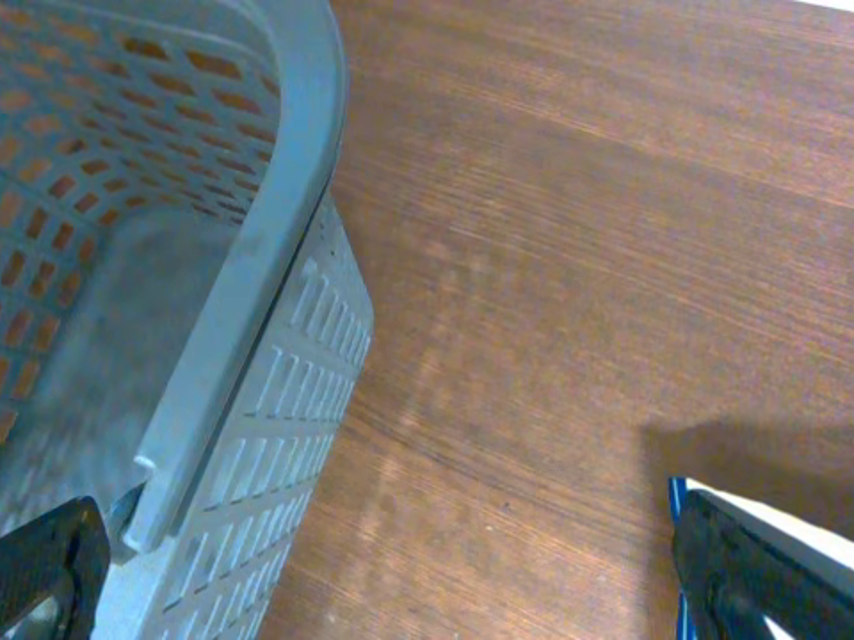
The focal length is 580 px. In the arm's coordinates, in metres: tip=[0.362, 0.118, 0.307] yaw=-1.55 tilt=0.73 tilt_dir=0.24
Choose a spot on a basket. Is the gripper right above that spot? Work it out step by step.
Basket: pixel (98, 319)
Spot straight below the gripper: (481, 482)
Error right in the picture ≈ -0.284 m
Error up in the picture ≈ 0.117 m
Picture right, in the arm's axes = (cos(yaw), sin(yaw)) = (cos(-1.55), sin(-1.55)) = (0.021, -1.000)
Picture up, in the arm's axes = (-sin(yaw), cos(yaw)) = (1.000, 0.021)
Move = error right · picture right + error up · picture up = -0.284 · (0.021, -1.000) + 0.117 · (1.000, 0.021) = (0.111, 0.286) m
Goal = tip + move = (0.362, 0.118) + (0.111, 0.286) = (0.473, 0.404) m
Length of the move = √(0.111² + 0.286²) = 0.307 m
Lined up (within 0.02 m)? 0.307 ≥ 0.02, so no
